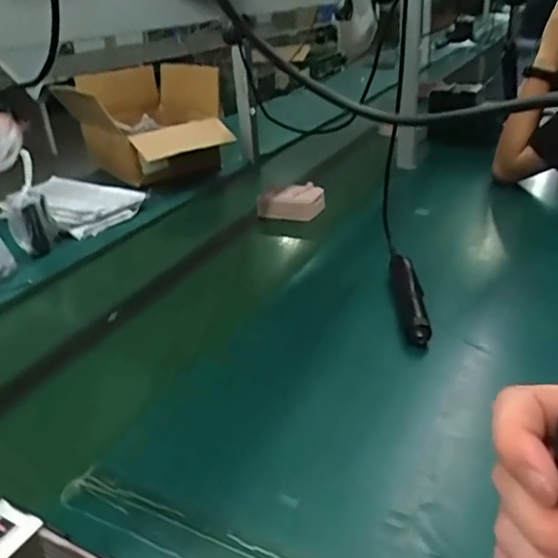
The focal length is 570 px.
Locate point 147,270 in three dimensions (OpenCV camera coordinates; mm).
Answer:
(-262, -17, 1131)

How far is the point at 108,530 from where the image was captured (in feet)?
1.677

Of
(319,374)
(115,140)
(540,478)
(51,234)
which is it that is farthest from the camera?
(115,140)

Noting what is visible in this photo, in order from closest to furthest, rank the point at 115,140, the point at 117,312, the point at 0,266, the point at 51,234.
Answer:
the point at 117,312 < the point at 0,266 < the point at 51,234 < the point at 115,140

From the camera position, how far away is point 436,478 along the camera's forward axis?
548 millimetres

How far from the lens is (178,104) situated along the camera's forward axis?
1.594 meters

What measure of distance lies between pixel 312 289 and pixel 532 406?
0.700m

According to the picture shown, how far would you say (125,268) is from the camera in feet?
3.697

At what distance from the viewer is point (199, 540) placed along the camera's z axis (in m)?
0.500

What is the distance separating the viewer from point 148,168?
140.3cm

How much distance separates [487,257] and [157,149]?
3.208ft

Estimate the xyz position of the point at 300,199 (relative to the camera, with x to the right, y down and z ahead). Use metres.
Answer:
(0.044, -0.163, 1.170)

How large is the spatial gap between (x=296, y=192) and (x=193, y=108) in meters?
0.543

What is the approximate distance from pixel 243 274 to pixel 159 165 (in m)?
0.590

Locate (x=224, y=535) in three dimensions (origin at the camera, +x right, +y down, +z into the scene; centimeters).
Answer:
(-4.8, 22.7, 50.4)

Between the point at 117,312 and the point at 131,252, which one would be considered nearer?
the point at 117,312

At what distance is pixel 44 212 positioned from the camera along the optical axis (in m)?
1.072

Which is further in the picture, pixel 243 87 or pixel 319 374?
pixel 243 87

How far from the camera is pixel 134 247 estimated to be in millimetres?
1100

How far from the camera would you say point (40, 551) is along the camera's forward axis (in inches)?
13.91

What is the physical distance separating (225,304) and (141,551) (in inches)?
17.87

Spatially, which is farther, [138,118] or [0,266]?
[138,118]

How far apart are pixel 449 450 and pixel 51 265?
796mm
